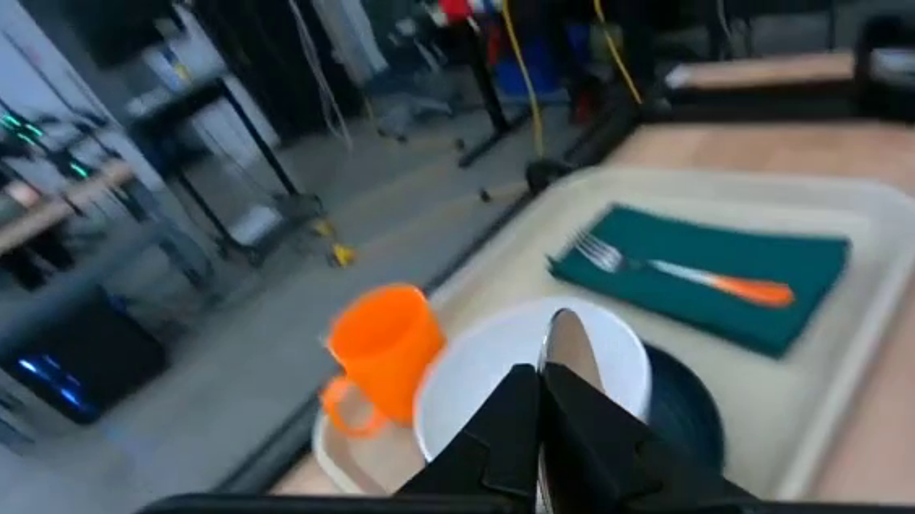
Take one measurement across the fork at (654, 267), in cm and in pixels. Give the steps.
Physical size ≈ 20.3 cm
Opposite edges: (576, 247), (791, 302)
Size in the image = √((791 - 576)² + (302 - 247)²) = 222 px
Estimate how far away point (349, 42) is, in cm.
459.3
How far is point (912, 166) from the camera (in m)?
0.47
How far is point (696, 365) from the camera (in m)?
0.39
